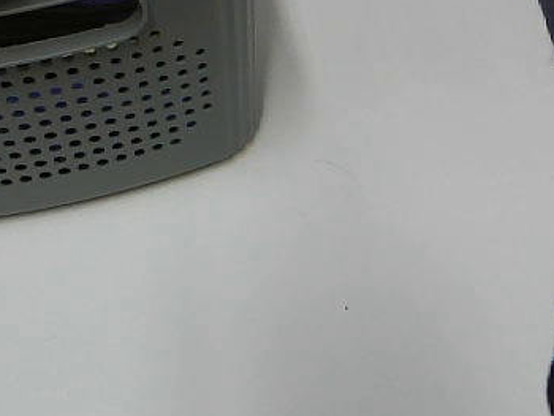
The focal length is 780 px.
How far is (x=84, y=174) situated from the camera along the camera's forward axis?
41.9 centimetres

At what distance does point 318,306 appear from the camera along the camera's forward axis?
15.86 inches

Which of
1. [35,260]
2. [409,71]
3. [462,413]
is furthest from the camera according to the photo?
[409,71]

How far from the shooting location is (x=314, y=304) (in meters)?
0.403

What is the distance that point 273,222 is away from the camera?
43.2cm

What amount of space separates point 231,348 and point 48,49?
16.8 centimetres

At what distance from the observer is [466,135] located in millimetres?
462

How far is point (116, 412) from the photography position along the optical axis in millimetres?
376

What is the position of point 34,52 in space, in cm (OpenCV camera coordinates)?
(-10.7, -6.8, 33.5)

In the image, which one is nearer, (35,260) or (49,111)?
(49,111)

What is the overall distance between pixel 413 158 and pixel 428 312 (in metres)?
0.097

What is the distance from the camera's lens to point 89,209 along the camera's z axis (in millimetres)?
442

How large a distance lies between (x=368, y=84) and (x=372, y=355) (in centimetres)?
17.9

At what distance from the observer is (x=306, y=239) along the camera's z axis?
42.6 cm

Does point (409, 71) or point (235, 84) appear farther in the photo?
point (409, 71)

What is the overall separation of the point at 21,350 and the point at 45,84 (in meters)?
0.135

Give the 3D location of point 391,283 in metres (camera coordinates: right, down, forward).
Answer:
(0.059, 0.038, 0.408)

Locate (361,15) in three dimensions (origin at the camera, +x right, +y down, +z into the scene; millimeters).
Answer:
(58, -132, 527)

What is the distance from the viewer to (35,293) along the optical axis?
0.413 metres

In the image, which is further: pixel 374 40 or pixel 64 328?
pixel 374 40

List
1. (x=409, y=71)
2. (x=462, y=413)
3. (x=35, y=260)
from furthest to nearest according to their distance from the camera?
1. (x=409, y=71)
2. (x=35, y=260)
3. (x=462, y=413)

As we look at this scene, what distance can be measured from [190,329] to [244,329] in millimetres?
27

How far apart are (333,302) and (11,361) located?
0.162 m
